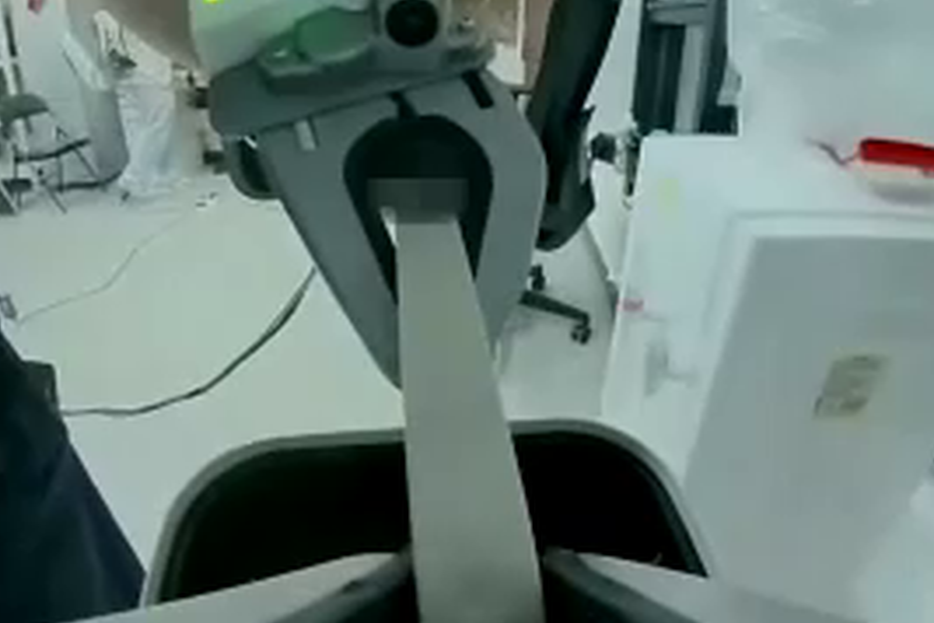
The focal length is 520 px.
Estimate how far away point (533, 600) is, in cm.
9.6
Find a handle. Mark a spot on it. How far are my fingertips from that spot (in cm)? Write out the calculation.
Where the fingertips would meet: pixel (454, 544), depth: about 10.7 cm
Handle: pixel (460, 554), depth: about 10.0 cm
Ahead = object depth - fingertip depth = 10.0 - 10.7 = -0.7 cm
Right of the fingertips: about 0.2 cm
Down from the fingertips: about -0.1 cm
Total distance = sqrt(ahead^2 + right^2 + down^2) = sqrt((-0.7)^2 + 0.2^2 + (-0.1)^2) = 0.7 cm
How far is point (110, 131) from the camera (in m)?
2.94
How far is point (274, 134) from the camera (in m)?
0.17
